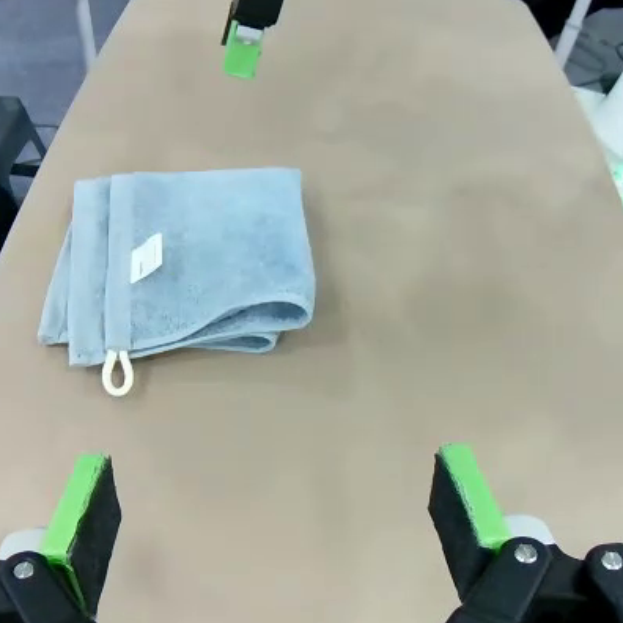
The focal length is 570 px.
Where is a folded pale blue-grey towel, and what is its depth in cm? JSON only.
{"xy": [191, 258], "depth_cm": 44.8}
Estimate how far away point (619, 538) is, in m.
0.34
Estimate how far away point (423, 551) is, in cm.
33.6
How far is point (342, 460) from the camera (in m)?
0.37
